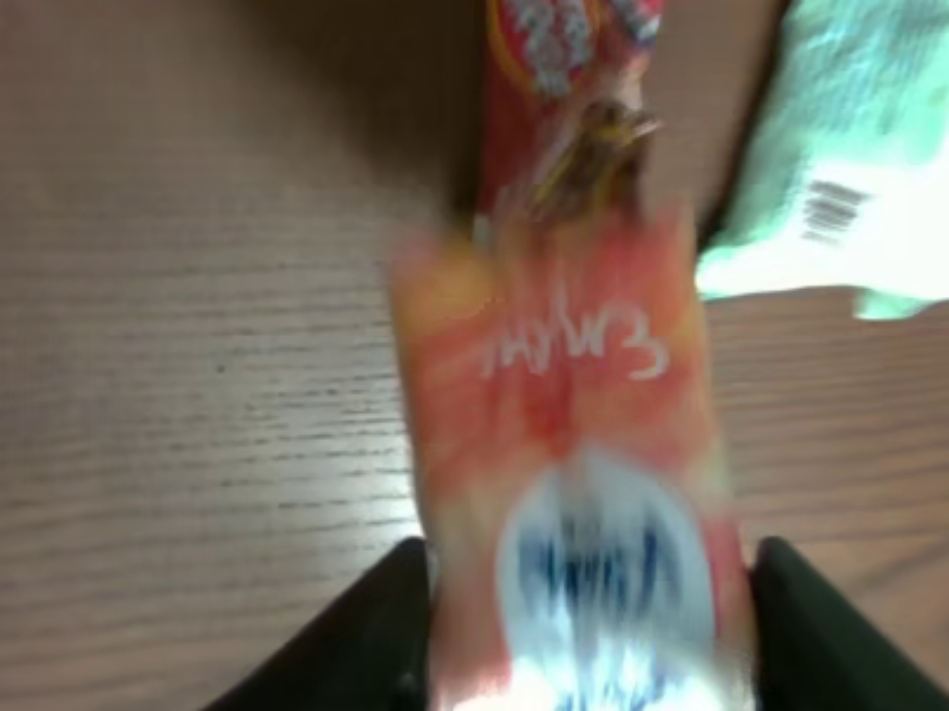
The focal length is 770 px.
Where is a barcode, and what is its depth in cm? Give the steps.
Location: (834, 201)
Endpoints: (829, 242), (839, 184)
Apparent size = sqrt((839 - 829)**2 + (242 - 184)**2) = 59 px
Actual size ~ 1.3 cm
Distance = focal length * actual size / apparent size = 770 * 1.3 / 59 = 17.0 cm
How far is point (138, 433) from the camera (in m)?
0.171
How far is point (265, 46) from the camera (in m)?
0.156
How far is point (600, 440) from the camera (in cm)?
8.2
